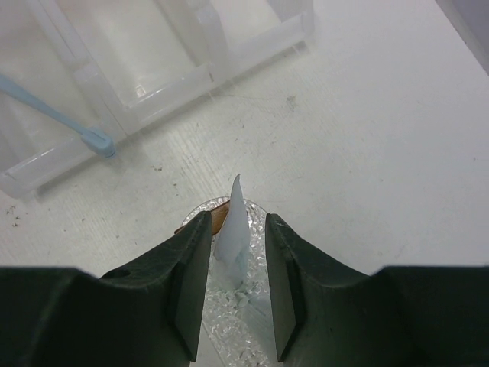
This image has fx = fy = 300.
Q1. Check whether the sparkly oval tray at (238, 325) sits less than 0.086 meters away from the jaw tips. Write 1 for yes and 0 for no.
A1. 0

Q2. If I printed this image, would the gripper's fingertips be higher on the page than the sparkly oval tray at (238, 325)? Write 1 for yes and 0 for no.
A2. 1

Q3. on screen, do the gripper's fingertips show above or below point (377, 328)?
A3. above

